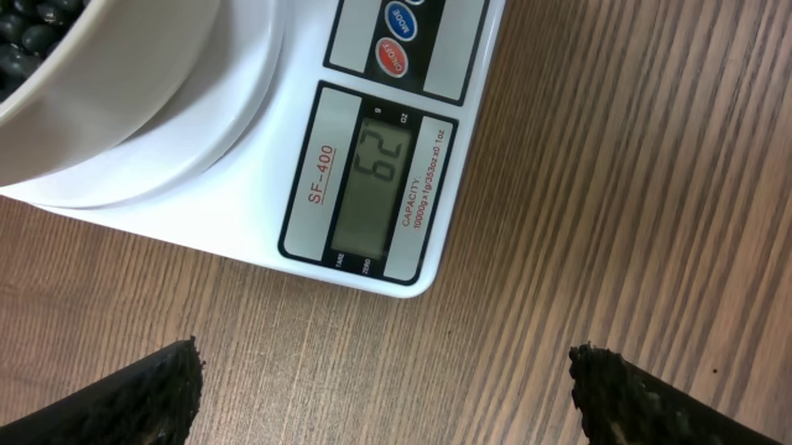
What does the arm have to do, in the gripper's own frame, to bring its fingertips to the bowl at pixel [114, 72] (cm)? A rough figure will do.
The hand-frame displacement from the fingertips to the bowl at pixel [114, 72] is 6 cm to the left, 6 cm up and 1 cm forward.

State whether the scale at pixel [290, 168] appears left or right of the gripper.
Hmm, left.

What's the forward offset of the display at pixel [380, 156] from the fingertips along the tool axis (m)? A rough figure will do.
Still 0.08 m.

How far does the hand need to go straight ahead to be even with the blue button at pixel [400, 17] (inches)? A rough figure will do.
4 in.

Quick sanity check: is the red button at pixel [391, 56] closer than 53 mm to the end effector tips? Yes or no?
No.

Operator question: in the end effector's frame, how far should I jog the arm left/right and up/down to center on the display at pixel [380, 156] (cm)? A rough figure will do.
The alignment correction needed for the display at pixel [380, 156] in the tool frame is 1 cm to the left and 3 cm up.

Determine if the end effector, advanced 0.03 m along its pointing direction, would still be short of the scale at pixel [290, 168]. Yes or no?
Yes.

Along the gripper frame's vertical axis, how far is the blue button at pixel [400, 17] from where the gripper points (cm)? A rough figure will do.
The gripper's vertical error to the blue button at pixel [400, 17], expressed in its own frame, is 8 cm up.

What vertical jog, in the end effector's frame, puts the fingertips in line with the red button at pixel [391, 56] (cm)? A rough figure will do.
In the gripper's own frame, the vertical correction needed to align with the red button at pixel [391, 56] is 6 cm up.

